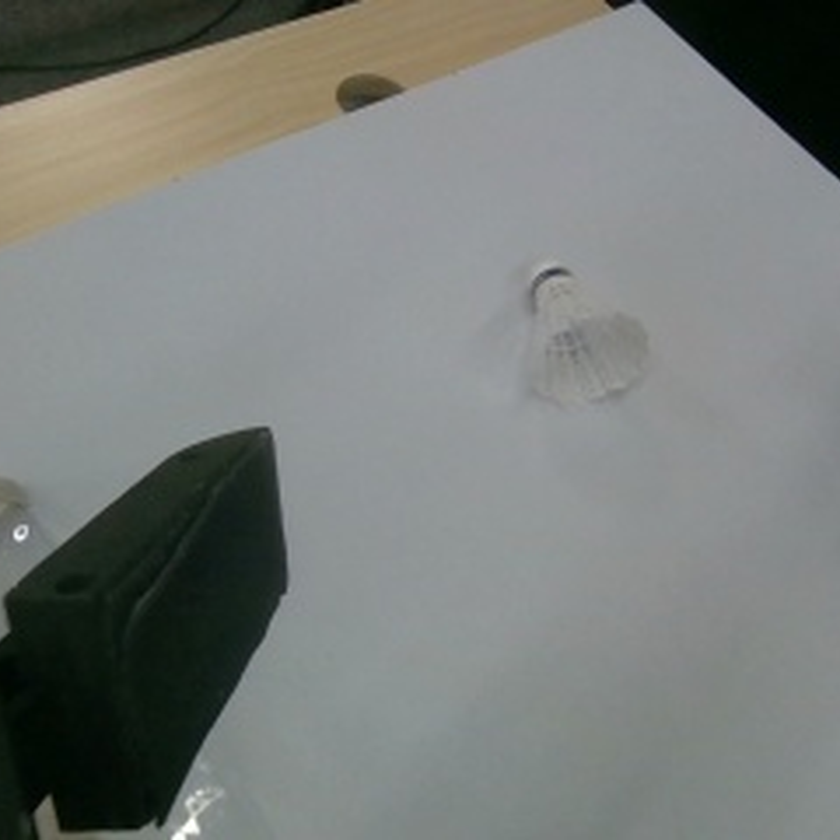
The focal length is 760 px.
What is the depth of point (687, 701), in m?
0.349
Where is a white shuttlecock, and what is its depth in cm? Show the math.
Location: (586, 341)
Edges: (537, 334), (645, 334)
Apparent size = 645 - 537 = 108 px
Actual size ~ 5.8 cm
Distance from the camera = focal length * actual size / apparent size = 760 * 5.8 / 108 = 40.8 cm
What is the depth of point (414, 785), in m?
0.301
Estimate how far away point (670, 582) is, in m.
0.375
